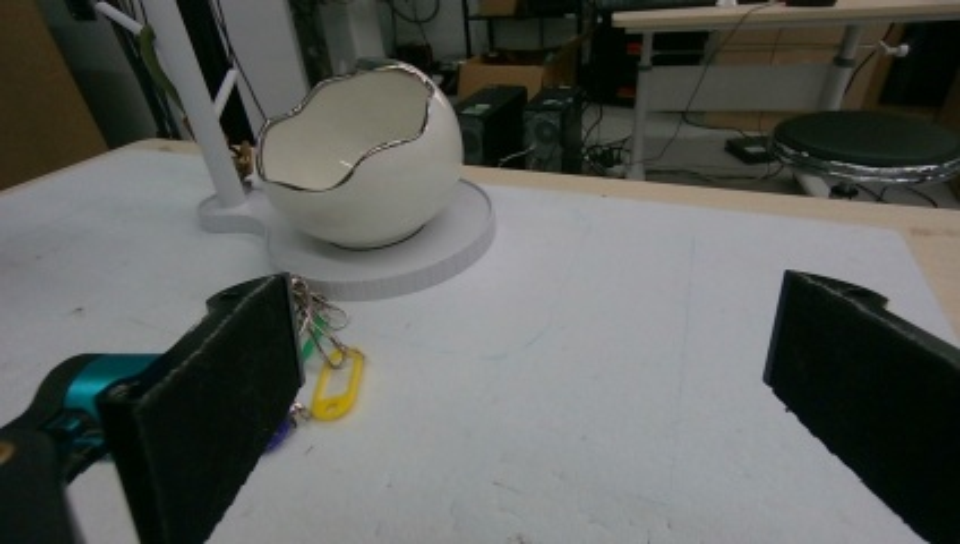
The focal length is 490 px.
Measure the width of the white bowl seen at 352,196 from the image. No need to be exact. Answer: 12 cm
